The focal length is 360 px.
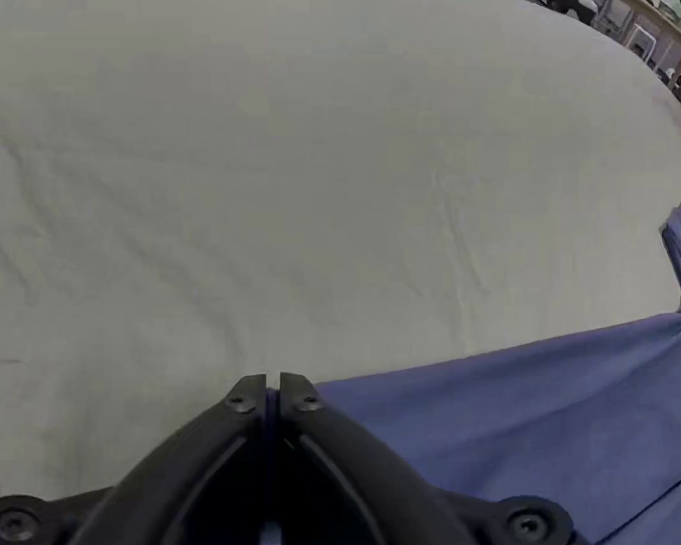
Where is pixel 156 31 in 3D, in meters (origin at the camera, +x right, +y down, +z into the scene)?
(-0.195, -0.266, 0.301)

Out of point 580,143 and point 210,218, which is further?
point 580,143

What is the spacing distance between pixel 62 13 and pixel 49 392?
0.492 meters

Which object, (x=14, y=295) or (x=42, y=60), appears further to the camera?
(x=42, y=60)

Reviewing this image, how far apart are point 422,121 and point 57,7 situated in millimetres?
524

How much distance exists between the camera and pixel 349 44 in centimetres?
35.3

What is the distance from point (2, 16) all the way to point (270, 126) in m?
0.512

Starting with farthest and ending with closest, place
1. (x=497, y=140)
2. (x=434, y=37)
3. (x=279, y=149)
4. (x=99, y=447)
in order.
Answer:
(x=434, y=37) > (x=497, y=140) > (x=279, y=149) > (x=99, y=447)

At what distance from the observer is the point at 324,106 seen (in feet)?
0.940

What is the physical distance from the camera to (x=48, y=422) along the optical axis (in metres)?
0.133

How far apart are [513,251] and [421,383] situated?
5.69 inches

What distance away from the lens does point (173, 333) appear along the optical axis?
17.5 cm

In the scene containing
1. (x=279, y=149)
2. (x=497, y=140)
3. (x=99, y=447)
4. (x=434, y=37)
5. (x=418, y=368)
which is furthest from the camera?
(x=434, y=37)

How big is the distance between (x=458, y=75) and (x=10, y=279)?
1.528 feet

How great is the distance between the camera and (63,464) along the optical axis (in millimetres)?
127

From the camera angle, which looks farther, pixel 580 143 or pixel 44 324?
pixel 580 143

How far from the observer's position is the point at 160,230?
0.198 m

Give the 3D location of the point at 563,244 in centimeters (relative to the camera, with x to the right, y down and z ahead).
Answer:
(19.1, -1.6, 27.5)

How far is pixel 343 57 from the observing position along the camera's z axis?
1.098 feet

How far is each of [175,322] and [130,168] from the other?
11.9cm

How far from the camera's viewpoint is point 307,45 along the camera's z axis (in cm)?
33.5

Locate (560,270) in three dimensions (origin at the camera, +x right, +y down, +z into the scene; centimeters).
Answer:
(17.7, 0.5, 26.1)

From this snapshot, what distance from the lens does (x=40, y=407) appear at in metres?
0.134
